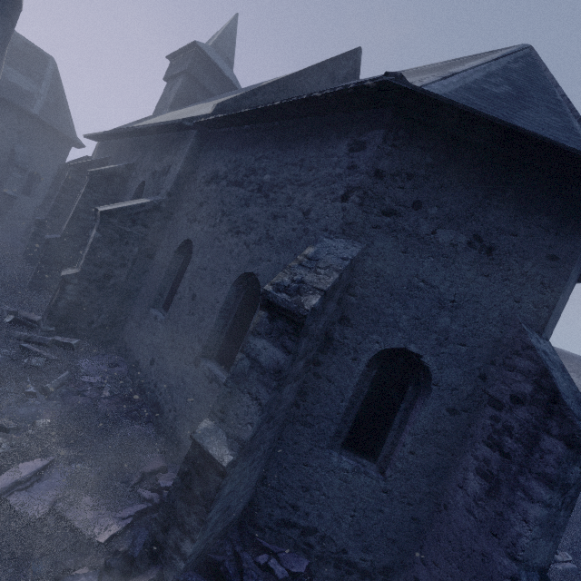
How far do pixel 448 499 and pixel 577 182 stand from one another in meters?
4.95

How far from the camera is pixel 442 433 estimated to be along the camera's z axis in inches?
170

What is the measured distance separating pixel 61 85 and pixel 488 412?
99.2 feet

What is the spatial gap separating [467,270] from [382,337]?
5.22 feet

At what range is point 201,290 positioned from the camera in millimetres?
6438

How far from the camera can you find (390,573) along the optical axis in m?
4.36

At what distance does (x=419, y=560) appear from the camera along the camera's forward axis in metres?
4.20

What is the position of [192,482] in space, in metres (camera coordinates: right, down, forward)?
(-1.14, 2.22, 3.37)

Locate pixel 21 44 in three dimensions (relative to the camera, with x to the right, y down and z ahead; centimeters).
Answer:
(-1760, -1606, 1900)

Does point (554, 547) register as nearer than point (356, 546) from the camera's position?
Yes

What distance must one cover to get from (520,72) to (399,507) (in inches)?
328

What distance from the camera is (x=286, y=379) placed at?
363 cm

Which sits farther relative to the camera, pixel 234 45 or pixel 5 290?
pixel 234 45

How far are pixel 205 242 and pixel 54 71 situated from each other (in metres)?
24.4

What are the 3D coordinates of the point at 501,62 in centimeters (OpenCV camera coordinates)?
(432, -467, 595)

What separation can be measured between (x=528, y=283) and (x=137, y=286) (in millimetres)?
9001

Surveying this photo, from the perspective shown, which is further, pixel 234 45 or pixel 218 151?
pixel 234 45

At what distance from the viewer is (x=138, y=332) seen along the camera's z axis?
7824 millimetres

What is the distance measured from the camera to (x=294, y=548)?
446 cm

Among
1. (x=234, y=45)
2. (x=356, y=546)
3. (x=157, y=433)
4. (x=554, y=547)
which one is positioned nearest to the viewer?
(x=554, y=547)

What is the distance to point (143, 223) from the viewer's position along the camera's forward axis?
8109 millimetres

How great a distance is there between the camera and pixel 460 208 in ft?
14.2

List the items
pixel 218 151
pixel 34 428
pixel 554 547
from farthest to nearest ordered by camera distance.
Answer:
pixel 218 151
pixel 34 428
pixel 554 547
